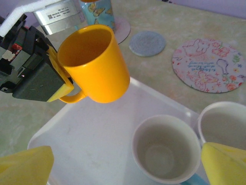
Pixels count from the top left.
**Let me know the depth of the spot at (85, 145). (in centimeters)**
Close to 30.0 cm.

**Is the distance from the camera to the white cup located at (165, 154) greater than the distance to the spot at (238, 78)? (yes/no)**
No.

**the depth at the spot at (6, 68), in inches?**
Approximately 5.2 in.

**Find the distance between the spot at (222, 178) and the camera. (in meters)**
Roughly 0.076 m from the viewpoint.

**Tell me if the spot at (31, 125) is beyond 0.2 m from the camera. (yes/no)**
Yes.

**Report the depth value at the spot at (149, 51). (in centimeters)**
It's roughly 41.8 cm from the lens.

